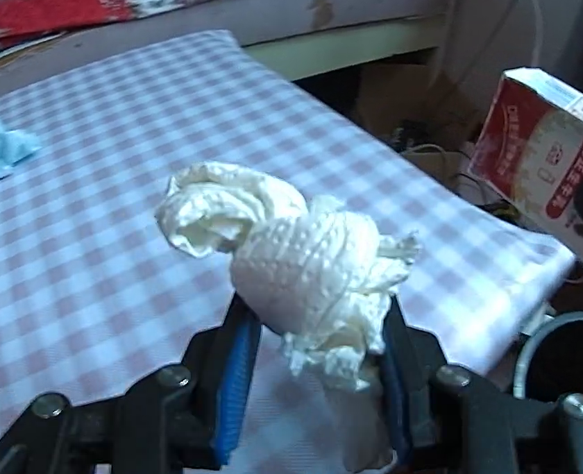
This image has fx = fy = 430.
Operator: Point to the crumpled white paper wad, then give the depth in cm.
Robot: column 305, row 264, 9.7 cm
